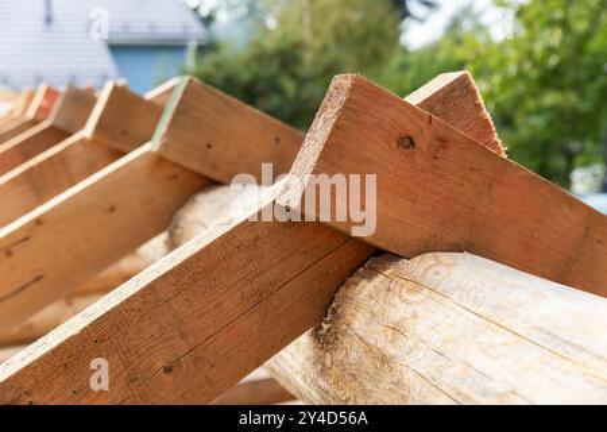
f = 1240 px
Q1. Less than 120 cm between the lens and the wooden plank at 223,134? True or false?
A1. False

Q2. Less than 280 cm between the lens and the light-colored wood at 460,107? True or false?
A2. True

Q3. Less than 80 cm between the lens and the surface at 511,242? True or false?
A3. False

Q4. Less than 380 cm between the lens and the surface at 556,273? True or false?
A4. True

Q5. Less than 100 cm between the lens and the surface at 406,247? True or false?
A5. False

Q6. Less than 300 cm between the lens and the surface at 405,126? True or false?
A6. True

